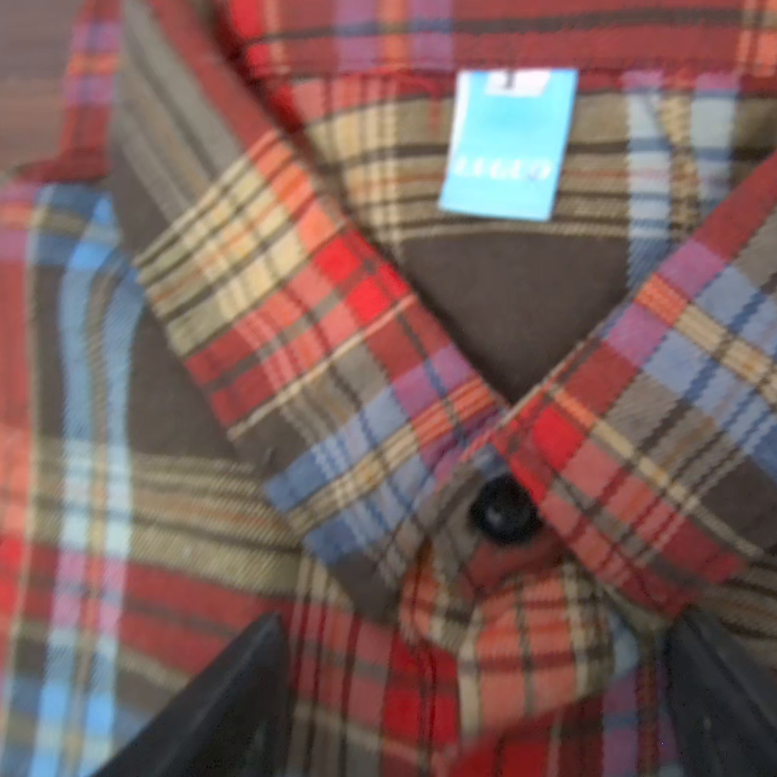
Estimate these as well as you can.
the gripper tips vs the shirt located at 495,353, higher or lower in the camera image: Lower.
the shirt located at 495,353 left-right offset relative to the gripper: Right 1.0 cm.
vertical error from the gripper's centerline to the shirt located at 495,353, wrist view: Up 4.6 cm.
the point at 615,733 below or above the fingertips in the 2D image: Below.
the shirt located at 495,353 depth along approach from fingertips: 2.5 cm.
